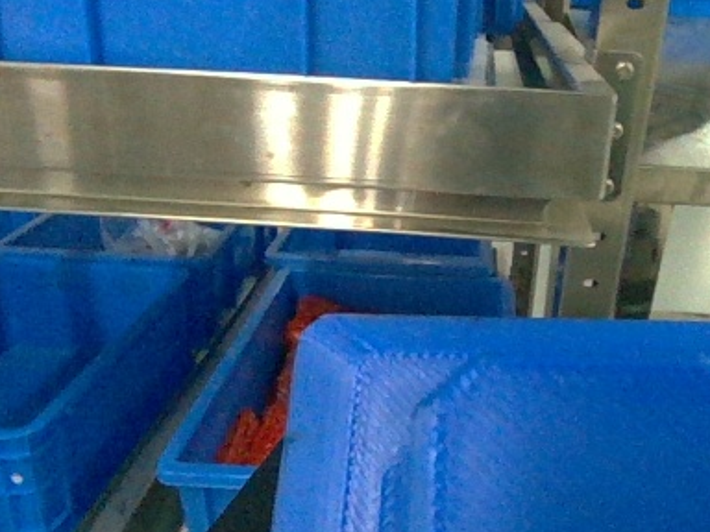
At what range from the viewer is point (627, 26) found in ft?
1.757

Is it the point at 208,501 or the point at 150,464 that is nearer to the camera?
the point at 208,501

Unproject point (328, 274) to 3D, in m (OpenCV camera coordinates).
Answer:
(-0.038, 0.013, 1.151)

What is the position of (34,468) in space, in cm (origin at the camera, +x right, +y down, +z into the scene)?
(-32.4, 20.7, 81.7)

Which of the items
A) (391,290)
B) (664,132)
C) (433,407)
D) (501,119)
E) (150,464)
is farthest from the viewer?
(391,290)

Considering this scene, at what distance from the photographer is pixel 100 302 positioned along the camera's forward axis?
1203 millimetres

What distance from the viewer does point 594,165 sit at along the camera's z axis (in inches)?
17.89

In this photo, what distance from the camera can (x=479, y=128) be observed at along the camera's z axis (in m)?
0.454

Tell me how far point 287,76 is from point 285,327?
2.292 feet

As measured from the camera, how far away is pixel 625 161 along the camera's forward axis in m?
0.592

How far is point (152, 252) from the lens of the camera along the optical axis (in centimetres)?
145.8

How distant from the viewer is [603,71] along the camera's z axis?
55.4cm

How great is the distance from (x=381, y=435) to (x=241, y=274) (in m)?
1.337

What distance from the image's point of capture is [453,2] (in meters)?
0.438

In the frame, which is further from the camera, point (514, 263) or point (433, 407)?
point (514, 263)

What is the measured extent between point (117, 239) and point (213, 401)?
72.7 centimetres

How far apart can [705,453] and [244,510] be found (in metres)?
0.044

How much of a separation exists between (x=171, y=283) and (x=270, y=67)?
0.745 meters

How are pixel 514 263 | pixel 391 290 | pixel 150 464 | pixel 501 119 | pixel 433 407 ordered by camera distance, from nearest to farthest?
pixel 433 407, pixel 501 119, pixel 150 464, pixel 391 290, pixel 514 263

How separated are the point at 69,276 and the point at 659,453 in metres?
1.226

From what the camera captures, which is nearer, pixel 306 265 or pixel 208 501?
pixel 208 501

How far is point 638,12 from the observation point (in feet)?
1.733

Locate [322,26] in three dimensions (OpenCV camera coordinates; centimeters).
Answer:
(-1.9, -14.5, 45.5)
